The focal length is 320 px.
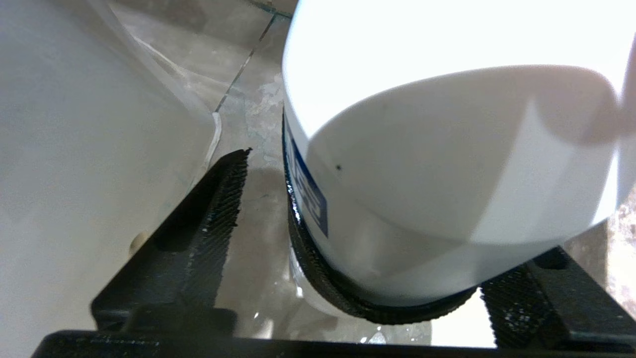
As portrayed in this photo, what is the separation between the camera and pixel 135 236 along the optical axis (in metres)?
0.251

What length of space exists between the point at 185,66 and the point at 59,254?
8.41 inches

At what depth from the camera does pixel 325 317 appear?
0.271 metres

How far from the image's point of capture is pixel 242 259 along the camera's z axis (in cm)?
28.5

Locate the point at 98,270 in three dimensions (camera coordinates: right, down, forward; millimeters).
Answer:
(-156, 65, 224)

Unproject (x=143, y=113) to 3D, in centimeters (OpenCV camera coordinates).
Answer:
(-13.1, -4.9, 23.7)

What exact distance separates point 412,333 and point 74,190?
27.7cm

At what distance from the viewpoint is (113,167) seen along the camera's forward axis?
0.716ft

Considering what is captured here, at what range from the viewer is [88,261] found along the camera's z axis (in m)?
0.215

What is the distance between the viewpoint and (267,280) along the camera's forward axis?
279 mm

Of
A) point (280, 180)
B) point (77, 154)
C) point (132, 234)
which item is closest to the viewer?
point (77, 154)

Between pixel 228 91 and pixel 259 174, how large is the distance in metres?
0.096

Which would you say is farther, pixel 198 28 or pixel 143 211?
pixel 198 28

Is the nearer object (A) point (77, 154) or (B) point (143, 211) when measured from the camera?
(A) point (77, 154)

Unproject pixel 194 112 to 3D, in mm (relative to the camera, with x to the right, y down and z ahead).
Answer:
(-115, -62, 294)

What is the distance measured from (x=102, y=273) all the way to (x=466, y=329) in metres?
0.295

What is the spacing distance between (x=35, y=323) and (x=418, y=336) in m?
0.275

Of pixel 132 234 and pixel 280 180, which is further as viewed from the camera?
pixel 280 180

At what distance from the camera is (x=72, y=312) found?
212 millimetres

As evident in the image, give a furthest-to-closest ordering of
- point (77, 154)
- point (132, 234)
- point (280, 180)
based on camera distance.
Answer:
point (280, 180) → point (132, 234) → point (77, 154)

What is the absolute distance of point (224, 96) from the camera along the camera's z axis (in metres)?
0.331

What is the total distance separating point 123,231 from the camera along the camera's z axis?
237 mm

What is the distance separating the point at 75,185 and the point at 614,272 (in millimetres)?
393
